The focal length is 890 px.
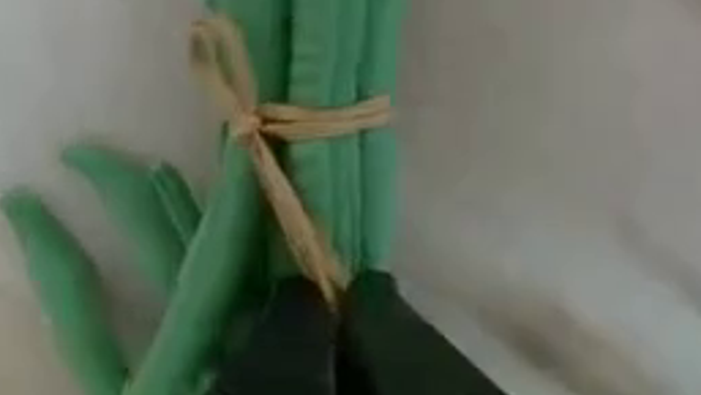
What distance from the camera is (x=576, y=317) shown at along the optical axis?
0.126 metres

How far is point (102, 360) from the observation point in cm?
13.5

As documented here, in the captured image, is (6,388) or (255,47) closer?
(255,47)

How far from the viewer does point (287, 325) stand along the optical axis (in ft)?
0.290

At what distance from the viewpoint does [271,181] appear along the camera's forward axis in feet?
0.356

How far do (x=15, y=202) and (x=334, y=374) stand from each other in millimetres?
68

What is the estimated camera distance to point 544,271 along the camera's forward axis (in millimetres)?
124

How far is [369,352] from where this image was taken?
0.082 m

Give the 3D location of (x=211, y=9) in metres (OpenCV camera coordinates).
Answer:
(-0.018, -0.024, 0.109)

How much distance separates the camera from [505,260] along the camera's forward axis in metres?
0.124

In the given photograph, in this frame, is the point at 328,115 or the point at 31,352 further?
the point at 31,352

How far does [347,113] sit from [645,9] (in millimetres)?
37

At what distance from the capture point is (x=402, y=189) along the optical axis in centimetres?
12.1

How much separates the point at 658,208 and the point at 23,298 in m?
0.094

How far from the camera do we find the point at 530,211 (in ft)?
0.396

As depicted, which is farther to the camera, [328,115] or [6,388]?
[6,388]

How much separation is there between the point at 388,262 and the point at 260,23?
0.040 metres

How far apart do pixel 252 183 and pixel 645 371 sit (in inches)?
2.41

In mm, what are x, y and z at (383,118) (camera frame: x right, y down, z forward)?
(4, -10, 113)

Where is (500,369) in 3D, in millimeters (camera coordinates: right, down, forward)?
(21, 24, 131)
